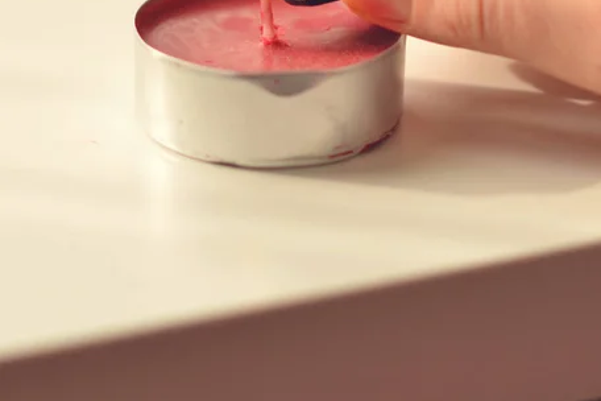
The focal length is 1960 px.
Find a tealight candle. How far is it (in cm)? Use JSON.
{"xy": [262, 74], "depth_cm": 26.9}
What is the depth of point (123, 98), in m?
0.298
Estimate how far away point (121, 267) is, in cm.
25.6
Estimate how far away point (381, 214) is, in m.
0.268
